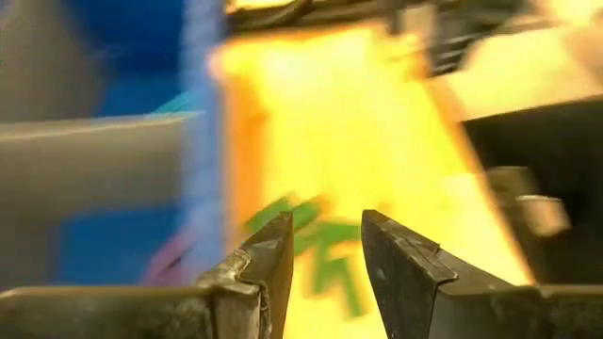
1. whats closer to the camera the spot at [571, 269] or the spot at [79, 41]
the spot at [571, 269]
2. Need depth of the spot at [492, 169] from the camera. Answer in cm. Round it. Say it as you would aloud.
forty-seven centimetres
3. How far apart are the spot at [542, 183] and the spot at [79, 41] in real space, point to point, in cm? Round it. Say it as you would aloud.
seventy-five centimetres
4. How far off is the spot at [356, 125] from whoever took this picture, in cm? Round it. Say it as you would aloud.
fifty-one centimetres
